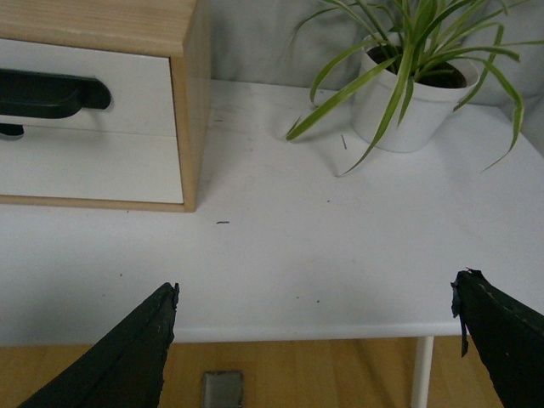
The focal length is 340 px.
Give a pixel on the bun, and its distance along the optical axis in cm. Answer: I can't answer that: there isn't a bun in the photo.
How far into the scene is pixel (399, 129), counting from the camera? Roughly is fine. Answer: About 55cm from the camera.
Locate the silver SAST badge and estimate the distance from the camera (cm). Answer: The camera can't see the silver SAST badge from here.
